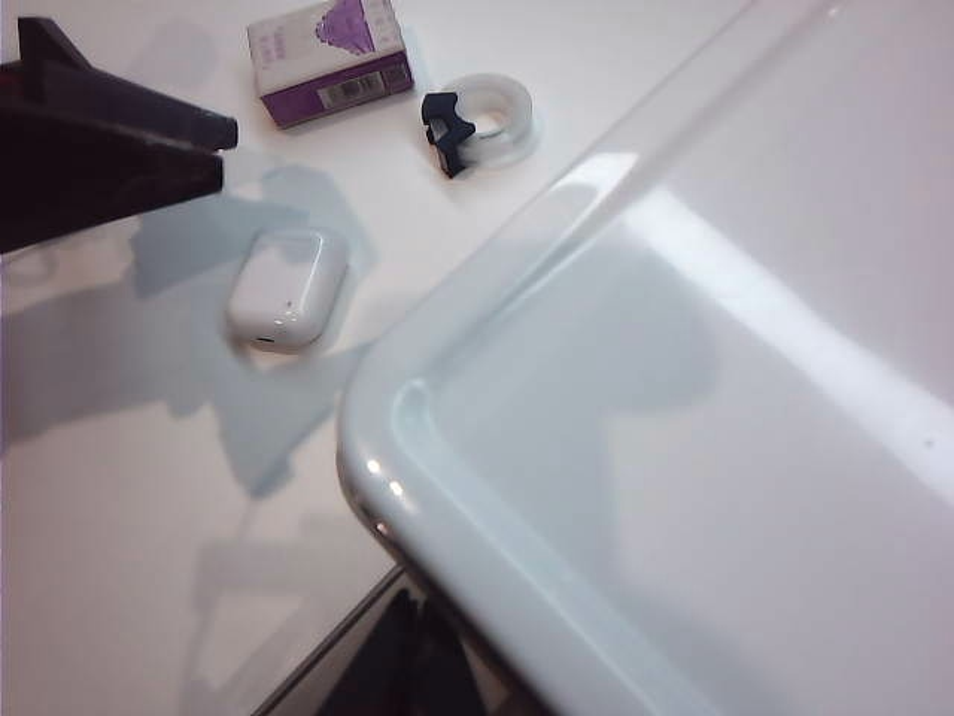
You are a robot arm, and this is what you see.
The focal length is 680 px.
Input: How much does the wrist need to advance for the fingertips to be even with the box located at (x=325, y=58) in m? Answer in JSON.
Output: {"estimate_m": 0.286}
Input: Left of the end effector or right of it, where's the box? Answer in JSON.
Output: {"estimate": "left"}
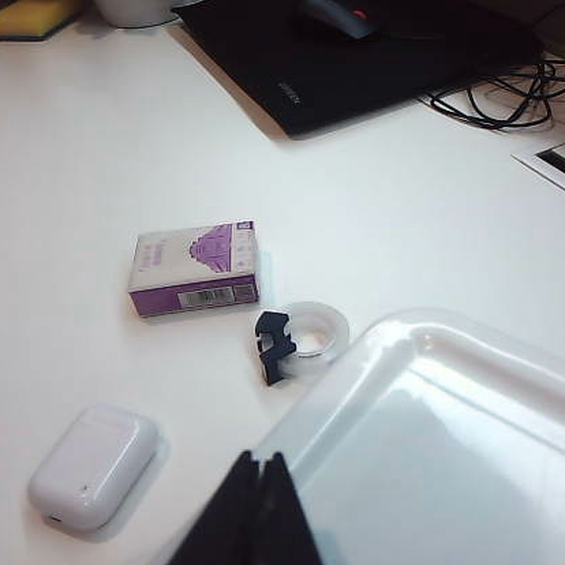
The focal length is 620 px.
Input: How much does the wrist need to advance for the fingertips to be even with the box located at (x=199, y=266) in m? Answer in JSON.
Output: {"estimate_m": 0.238}
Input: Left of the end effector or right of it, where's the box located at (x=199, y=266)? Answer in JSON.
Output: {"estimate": "left"}
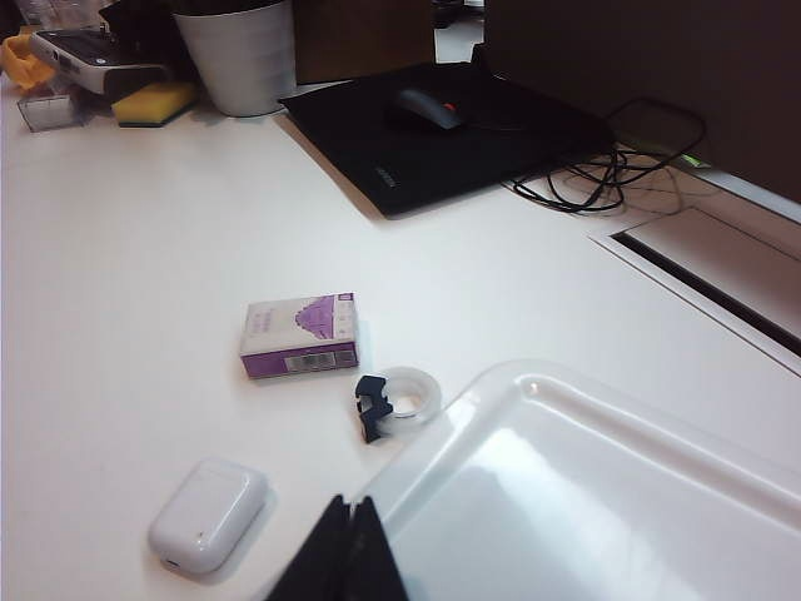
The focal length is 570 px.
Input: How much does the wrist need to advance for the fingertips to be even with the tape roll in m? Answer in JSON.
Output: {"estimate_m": 0.202}
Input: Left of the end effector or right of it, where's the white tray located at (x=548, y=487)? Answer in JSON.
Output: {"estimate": "right"}
